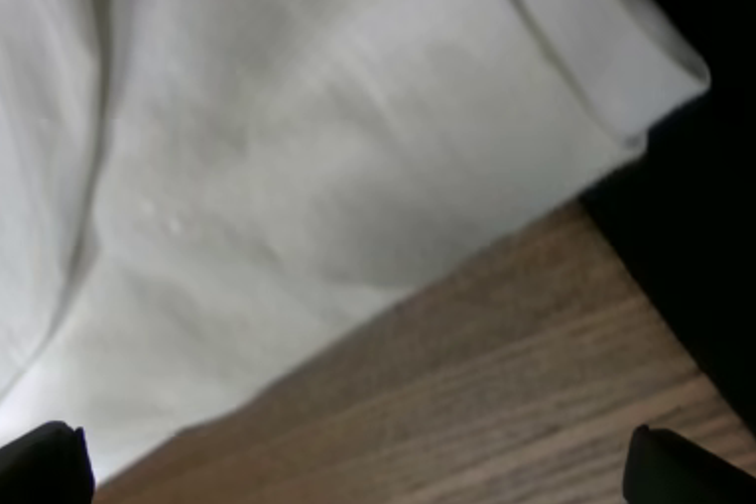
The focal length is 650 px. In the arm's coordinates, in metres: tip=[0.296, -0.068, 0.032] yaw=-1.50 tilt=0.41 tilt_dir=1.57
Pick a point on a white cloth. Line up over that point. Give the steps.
White cloth: pixel (70, 221)
Where the gripper would land: (444, 311)
Gap right in the picture ≈ -0.104 m
Gap up in the picture ≈ 0.002 m
Picture right, in the arm's axes = (cos(yaw), sin(yaw)) = (cos(-1.50), sin(-1.50)) = (0.071, -0.997)
Picture up, in the arm's axes = (-sin(yaw), cos(yaw)) = (0.997, 0.071)
Move = gap right * picture right + gap up * picture up = -0.104 * (0.071, -0.997) + 0.002 * (0.997, 0.071) = (-0.005, 0.104) m
Goal = tip + move = (0.296, -0.068) + (-0.005, 0.104) = (0.291, 0.036) m
Length of the move = sqrt((-0.005)^2 + 0.104^2) = 0.104 m
Lined up to begin with (within 0.02 m)? 0.104 >= 0.02, so no
